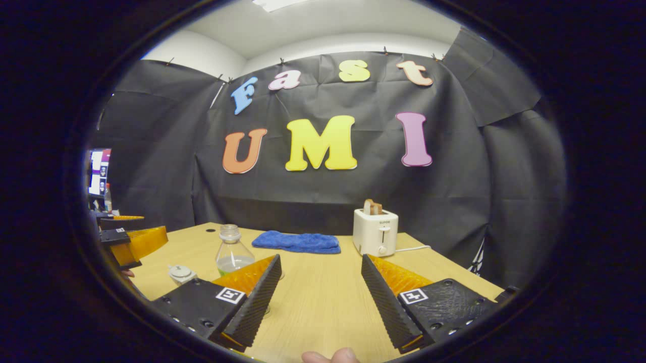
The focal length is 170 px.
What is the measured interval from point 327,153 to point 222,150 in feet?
2.521

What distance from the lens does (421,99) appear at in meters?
0.660

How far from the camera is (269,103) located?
3.031 feet

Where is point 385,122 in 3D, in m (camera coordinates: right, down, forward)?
(0.301, -0.354, 0.707)

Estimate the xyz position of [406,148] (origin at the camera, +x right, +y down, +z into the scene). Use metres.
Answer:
(0.369, -0.190, 0.646)

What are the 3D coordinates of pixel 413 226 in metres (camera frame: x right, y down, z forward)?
(0.407, 0.211, 0.640)

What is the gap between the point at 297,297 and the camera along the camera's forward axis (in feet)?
0.887

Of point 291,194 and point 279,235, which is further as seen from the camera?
point 291,194

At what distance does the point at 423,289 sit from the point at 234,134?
1.225 m

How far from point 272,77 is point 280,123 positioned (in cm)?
60.0

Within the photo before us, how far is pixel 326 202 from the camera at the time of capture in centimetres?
73.7

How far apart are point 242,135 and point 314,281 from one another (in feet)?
3.364

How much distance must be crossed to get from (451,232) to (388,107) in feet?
2.601

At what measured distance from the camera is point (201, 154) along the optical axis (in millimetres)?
1012

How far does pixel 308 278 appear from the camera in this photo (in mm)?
362

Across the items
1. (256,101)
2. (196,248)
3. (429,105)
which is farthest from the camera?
(256,101)

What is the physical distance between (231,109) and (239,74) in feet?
2.123

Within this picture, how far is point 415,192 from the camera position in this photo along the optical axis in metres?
0.635

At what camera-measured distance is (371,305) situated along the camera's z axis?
0.232 m

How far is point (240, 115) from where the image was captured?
978 mm

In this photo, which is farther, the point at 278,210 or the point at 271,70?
the point at 271,70

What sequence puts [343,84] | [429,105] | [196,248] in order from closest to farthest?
[196,248], [429,105], [343,84]
